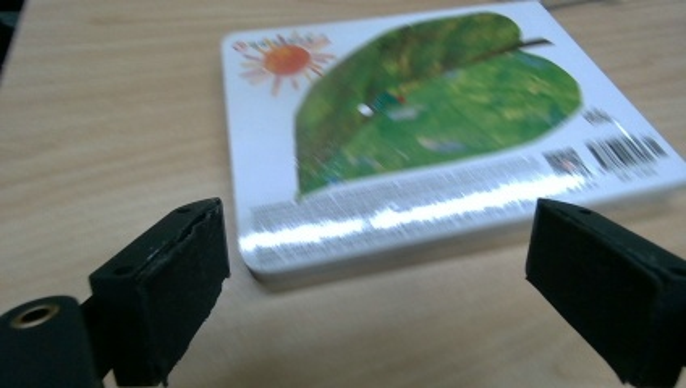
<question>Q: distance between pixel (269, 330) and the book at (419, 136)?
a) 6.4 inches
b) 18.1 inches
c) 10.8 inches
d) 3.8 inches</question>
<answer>d) 3.8 inches</answer>
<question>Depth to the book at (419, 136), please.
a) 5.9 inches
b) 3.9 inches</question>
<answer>a) 5.9 inches</answer>
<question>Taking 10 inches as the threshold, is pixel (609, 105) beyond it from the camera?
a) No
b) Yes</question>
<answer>a) No</answer>
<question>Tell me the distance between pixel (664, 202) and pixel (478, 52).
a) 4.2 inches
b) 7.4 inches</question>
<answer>a) 4.2 inches</answer>
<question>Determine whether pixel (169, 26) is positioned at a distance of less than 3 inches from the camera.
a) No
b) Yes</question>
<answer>a) No</answer>
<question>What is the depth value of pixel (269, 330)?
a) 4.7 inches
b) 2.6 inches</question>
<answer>a) 4.7 inches</answer>
